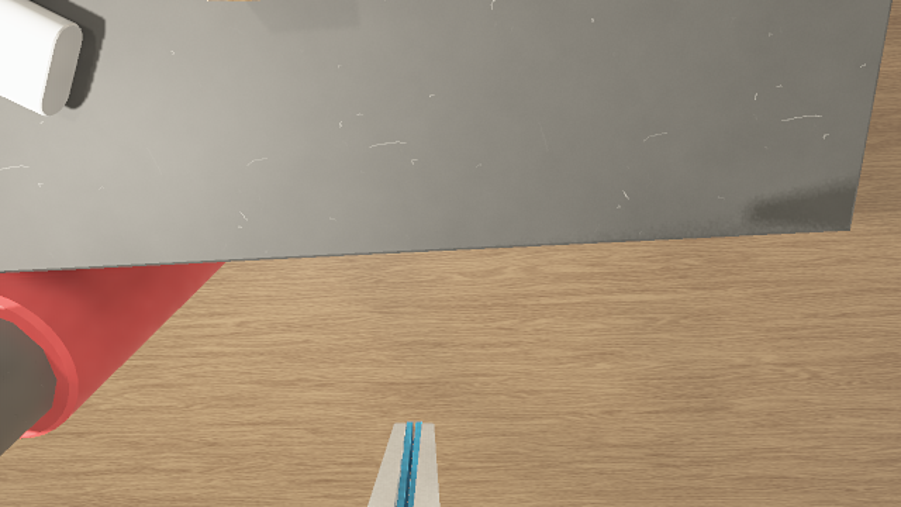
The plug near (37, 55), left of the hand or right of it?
left
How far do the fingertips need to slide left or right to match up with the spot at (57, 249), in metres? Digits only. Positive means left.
0.190
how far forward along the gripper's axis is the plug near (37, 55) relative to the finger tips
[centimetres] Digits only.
13.1
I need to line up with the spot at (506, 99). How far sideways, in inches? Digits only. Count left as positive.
-1.3
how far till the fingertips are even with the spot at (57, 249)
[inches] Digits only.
6.0
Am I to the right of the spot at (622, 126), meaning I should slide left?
no
